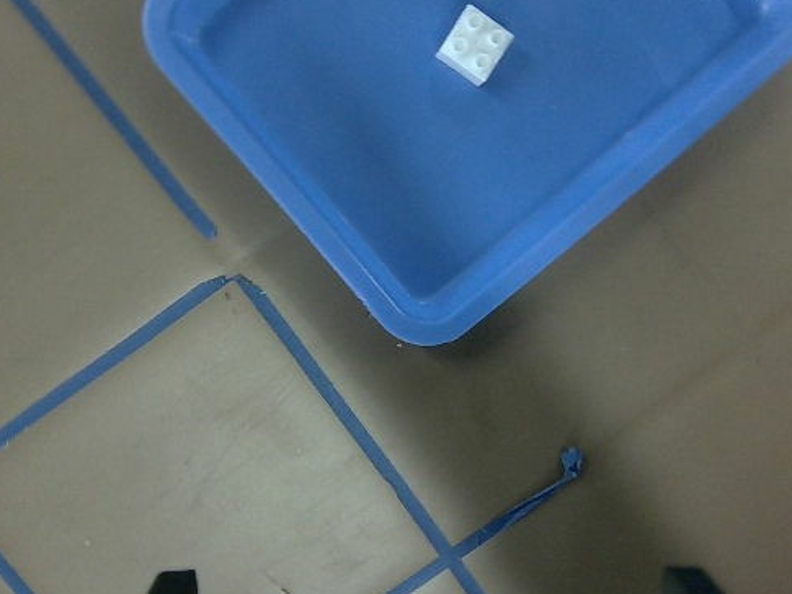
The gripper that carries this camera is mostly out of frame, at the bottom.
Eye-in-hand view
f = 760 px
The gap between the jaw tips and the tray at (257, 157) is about 315 millimeters.
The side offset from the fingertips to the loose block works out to 47 millimeters to the right.
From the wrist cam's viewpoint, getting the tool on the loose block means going up.
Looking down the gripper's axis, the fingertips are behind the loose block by 310 millimeters.
